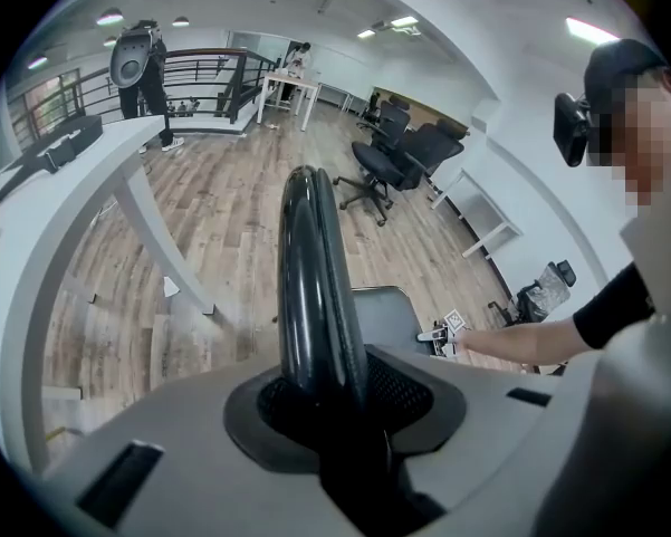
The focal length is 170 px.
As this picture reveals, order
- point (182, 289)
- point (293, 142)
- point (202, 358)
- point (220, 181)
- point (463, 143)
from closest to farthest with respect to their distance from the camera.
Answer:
point (182, 289), point (202, 358), point (220, 181), point (293, 142), point (463, 143)

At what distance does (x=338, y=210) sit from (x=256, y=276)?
3.001 feet

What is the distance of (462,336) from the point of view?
0.476 meters

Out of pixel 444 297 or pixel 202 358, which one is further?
pixel 444 297

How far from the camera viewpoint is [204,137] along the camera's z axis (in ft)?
4.443

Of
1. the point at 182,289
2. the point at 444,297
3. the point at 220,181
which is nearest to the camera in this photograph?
the point at 182,289

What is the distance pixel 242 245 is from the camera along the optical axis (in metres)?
0.923

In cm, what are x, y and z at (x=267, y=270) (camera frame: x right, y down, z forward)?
(-37.9, 1.3, 90.2)

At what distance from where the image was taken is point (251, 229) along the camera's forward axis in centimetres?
99.9

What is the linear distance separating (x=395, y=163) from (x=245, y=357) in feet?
6.035

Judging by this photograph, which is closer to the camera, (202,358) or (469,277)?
(202,358)

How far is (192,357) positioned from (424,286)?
1.588 meters

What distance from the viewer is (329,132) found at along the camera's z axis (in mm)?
2643

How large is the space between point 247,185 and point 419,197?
2.420 m

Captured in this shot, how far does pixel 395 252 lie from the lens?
4.616 ft

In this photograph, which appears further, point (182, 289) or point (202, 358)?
point (202, 358)

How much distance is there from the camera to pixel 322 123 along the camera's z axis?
9.425ft

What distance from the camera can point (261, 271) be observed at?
0.886 meters

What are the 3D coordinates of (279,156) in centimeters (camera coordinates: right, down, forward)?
(-60.8, -120.7, 157.5)

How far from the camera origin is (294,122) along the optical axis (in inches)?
93.89

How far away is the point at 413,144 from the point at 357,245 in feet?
3.714

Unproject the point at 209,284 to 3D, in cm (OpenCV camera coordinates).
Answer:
(-64.0, 8.2, 74.2)

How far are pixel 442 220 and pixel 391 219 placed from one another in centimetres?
120.9
